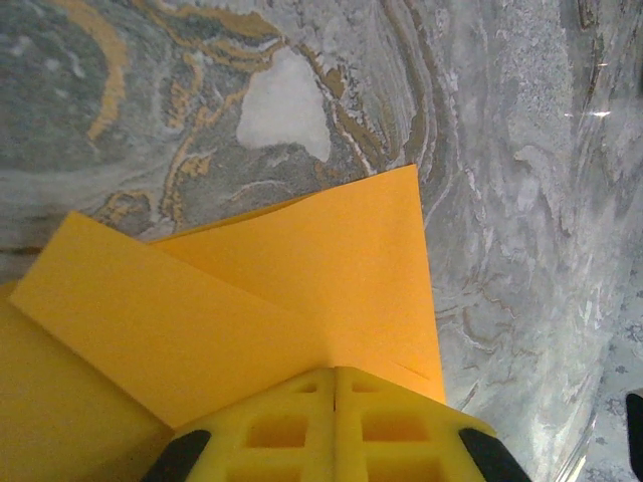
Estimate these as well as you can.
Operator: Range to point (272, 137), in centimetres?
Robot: 6.9
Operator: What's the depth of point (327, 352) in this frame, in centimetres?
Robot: 8.8
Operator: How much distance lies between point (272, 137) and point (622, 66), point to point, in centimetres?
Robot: 26.7
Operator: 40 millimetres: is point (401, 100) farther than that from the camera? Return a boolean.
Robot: true
